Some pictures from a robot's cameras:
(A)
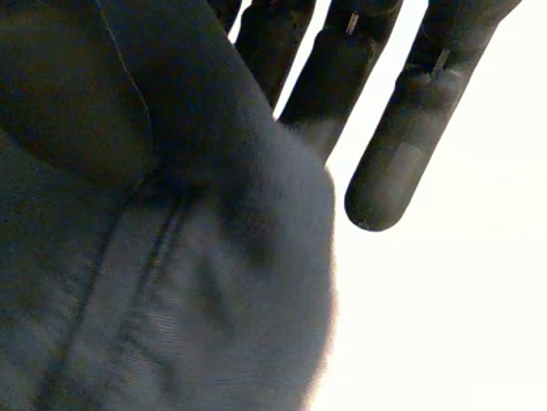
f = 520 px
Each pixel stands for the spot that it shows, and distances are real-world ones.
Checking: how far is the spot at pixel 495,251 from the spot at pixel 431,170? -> The segment joining the spot at pixel 495,251 and the spot at pixel 431,170 has a length of 114mm.
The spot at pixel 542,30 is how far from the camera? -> From the viewpoint of this photo, the spot at pixel 542,30 is 633mm away.
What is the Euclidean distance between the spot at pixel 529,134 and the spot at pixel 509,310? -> distance from the spot at pixel 529,134 to the spot at pixel 509,310 is roughly 198mm
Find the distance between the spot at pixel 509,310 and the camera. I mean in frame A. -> The camera is separated from the spot at pixel 509,310 by 564mm.
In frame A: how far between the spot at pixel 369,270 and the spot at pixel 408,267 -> The 3D distance between the spot at pixel 369,270 and the spot at pixel 408,267 comes to 43mm.
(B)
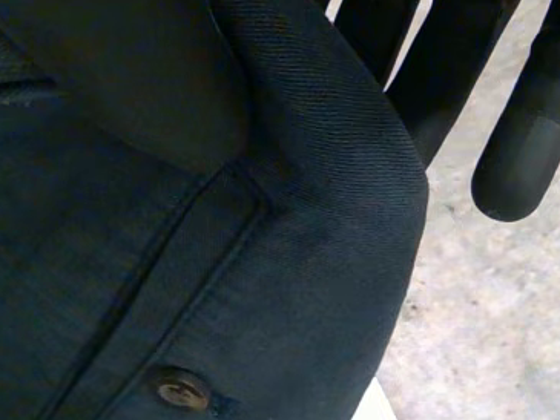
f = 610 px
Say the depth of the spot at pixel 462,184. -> Along the camera's viewing axis, the spot at pixel 462,184 is 652mm out.
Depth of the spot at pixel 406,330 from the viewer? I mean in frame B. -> The camera sees the spot at pixel 406,330 at a depth of 674mm.
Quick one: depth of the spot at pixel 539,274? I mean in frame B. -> From where the picture was taken, the spot at pixel 539,274 is about 614mm away.
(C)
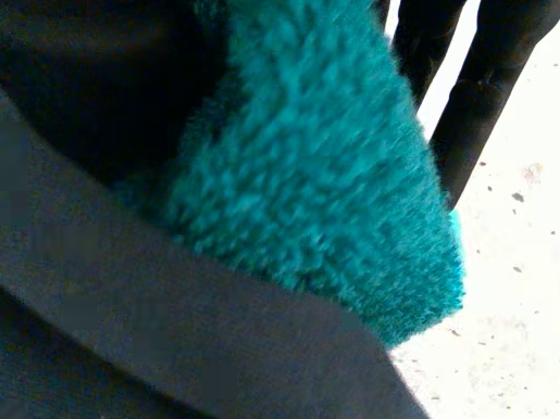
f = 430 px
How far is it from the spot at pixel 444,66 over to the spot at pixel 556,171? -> The direct distance between the spot at pixel 444,66 and the spot at pixel 556,171 works out to 173mm.
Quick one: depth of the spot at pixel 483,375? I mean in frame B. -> Seen from the camera, the spot at pixel 483,375 lies at a depth of 635mm.
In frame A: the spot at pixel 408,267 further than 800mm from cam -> nope
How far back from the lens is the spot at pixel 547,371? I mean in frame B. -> The distance from the camera to the spot at pixel 547,371 is 608mm.
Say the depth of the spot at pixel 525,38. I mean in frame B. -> The camera is separated from the spot at pixel 525,38 by 628mm.
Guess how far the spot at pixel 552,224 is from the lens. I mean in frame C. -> The depth of the spot at pixel 552,224 is 457mm.
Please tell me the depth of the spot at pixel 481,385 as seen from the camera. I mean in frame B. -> Relative to the camera, the spot at pixel 481,385 sits at a depth of 636mm.
